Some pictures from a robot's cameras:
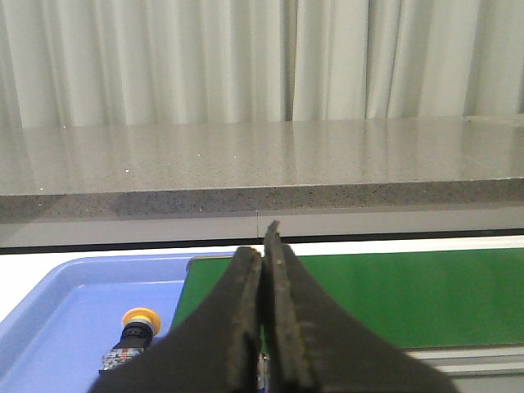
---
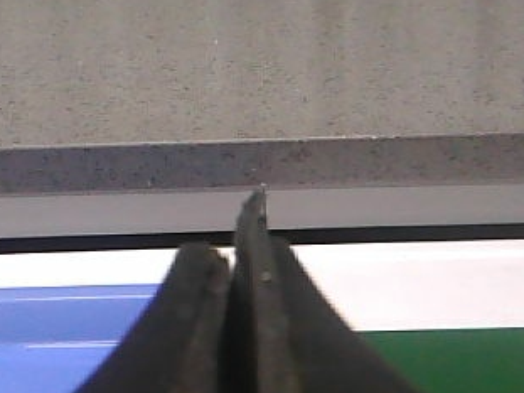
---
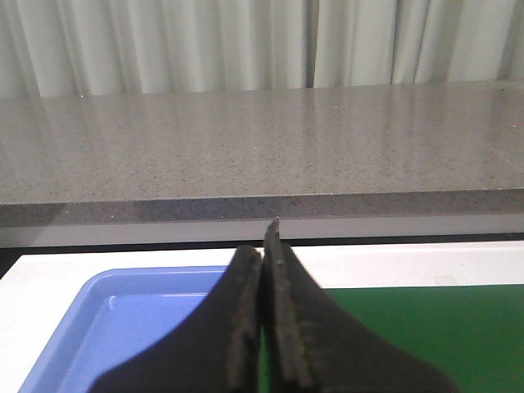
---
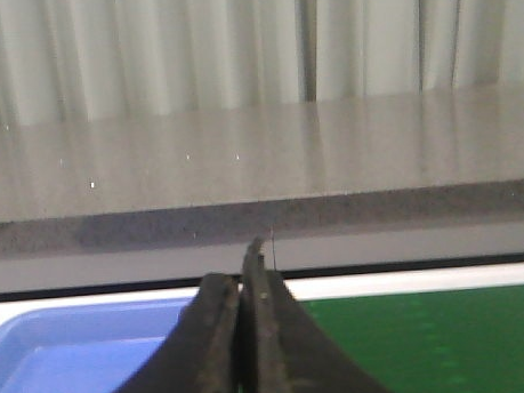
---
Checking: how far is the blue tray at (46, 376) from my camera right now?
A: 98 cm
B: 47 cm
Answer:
B
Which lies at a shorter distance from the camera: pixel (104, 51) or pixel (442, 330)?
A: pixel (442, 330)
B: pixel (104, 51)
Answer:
A
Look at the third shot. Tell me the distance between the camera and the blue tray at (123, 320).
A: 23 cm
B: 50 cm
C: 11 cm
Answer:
B
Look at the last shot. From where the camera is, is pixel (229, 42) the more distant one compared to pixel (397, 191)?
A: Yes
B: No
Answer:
A
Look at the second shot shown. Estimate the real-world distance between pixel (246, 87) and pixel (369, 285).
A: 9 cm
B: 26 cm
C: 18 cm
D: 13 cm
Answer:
C
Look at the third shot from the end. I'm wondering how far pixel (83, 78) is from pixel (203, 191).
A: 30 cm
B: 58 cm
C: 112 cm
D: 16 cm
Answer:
D
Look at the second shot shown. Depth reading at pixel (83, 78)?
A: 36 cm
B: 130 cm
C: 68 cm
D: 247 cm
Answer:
C
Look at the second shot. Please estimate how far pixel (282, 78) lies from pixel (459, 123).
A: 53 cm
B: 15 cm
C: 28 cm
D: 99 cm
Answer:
B
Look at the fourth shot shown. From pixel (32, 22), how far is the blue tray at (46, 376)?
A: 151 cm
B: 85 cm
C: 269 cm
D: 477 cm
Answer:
B
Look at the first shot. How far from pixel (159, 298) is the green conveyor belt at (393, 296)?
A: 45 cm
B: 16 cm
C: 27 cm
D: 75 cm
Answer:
C
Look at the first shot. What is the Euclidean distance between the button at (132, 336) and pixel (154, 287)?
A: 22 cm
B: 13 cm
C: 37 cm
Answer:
B
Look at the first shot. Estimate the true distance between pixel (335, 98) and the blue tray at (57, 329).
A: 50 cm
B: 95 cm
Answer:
B
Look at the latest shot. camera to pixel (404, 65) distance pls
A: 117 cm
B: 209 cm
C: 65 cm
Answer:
A
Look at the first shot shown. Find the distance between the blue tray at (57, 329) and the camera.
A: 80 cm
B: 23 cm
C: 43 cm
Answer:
C
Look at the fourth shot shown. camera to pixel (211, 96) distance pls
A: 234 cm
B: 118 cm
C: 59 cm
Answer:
B
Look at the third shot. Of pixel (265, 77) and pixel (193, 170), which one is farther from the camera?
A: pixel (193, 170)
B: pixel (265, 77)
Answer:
B
